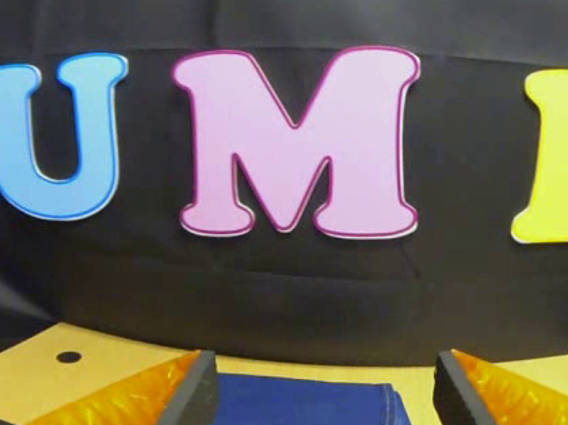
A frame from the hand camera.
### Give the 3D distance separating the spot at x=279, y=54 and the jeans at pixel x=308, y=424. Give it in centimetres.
Around 62.2 cm.

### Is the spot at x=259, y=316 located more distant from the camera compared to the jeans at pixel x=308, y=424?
Yes

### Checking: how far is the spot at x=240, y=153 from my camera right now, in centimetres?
Somewhere near 63.1 cm.

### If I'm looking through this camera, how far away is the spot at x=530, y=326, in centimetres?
65.3 cm or so.

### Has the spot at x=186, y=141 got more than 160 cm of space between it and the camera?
No

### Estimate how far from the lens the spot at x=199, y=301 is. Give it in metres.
Approximately 0.740 m.

